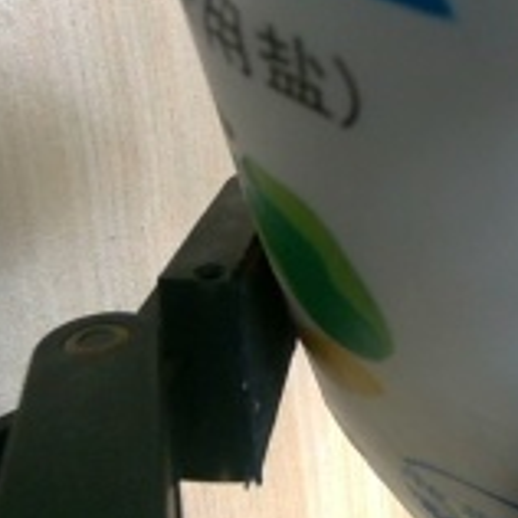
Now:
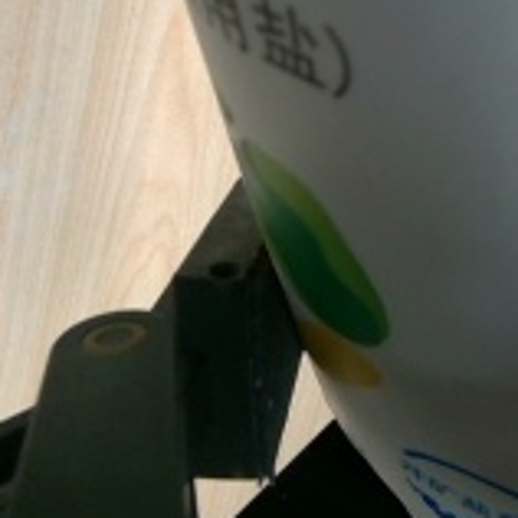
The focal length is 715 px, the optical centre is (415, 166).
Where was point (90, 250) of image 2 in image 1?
hidden
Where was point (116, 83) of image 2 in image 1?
hidden
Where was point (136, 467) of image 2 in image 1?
on the gripper
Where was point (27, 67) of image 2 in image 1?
hidden
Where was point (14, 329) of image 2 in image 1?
[323, 453]
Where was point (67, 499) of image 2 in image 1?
on the gripper
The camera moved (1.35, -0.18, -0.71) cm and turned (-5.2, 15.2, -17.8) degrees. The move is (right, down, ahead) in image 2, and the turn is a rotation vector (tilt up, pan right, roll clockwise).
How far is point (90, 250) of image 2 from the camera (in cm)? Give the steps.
Match in image 1: hidden, so can't triangulate
Estimated depth ≈ 22.6 cm
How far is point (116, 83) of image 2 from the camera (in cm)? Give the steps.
Match in image 1: hidden, so can't triangulate
Estimated depth ≈ 21.2 cm
